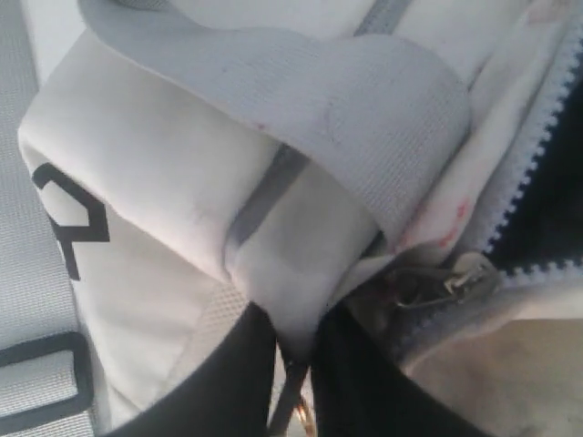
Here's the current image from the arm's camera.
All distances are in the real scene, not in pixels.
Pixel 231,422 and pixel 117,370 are 11.0 cm apart.
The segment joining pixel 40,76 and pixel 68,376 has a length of 12.2 cm.
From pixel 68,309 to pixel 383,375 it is 14.1 cm.
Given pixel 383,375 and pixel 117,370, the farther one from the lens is pixel 117,370.
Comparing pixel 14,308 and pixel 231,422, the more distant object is pixel 14,308.
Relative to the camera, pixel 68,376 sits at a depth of 16.8 cm.
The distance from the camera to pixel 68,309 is 17.5 cm.
